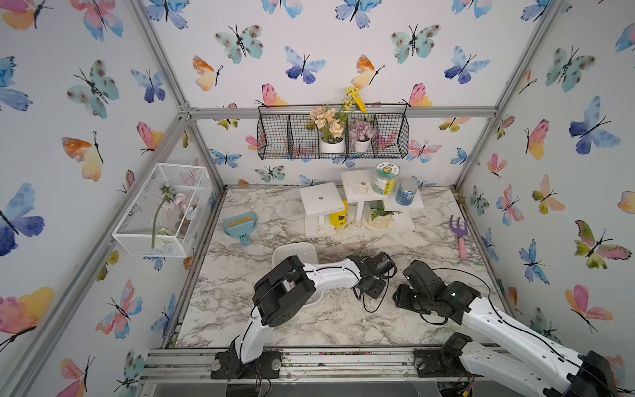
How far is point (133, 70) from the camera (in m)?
0.732
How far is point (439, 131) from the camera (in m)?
1.042
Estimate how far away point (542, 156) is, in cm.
77.6
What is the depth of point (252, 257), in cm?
99.0
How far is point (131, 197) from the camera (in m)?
0.658
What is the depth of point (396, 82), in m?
0.897
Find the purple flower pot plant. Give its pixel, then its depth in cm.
(361, 132), 91.2 cm
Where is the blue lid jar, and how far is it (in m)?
(405, 195), 0.908 m
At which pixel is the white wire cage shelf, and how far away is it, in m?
(167, 212), 0.760 m
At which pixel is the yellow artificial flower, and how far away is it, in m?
(353, 92), 0.828 m
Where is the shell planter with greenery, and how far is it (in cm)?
(378, 218), 99.9 cm
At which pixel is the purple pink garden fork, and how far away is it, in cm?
(460, 233), 106.3 cm
